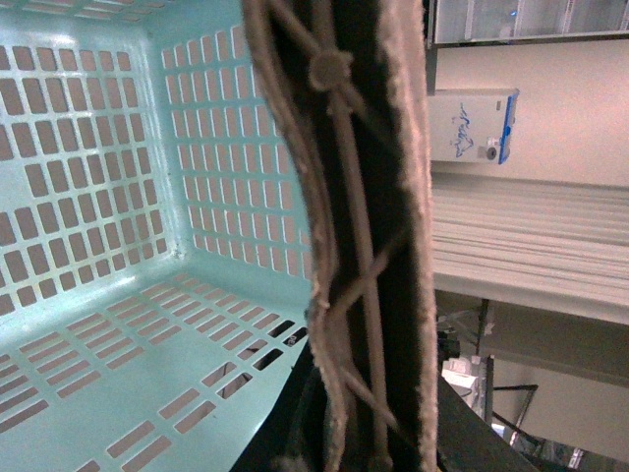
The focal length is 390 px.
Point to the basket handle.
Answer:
(339, 196)

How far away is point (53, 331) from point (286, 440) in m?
0.29

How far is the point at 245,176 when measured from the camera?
0.30 metres

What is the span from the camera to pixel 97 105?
28.7 cm

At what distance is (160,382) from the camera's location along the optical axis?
9.79 inches

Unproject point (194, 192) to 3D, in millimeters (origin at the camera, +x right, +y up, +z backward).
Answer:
(-103, 42, -338)

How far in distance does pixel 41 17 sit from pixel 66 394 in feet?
0.79

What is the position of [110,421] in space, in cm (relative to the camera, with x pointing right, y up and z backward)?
(-11.7, -10.4, -22.4)

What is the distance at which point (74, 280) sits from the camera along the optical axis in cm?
30.3

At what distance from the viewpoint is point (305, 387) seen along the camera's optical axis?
0.08 meters

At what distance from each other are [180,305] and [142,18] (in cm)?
21.8

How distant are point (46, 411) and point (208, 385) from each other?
9.3 centimetres

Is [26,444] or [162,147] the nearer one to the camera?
[26,444]

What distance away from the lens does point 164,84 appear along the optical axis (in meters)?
0.31

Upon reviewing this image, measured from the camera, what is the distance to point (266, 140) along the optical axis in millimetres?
278

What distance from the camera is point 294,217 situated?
28.8cm

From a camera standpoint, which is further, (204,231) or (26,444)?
(204,231)
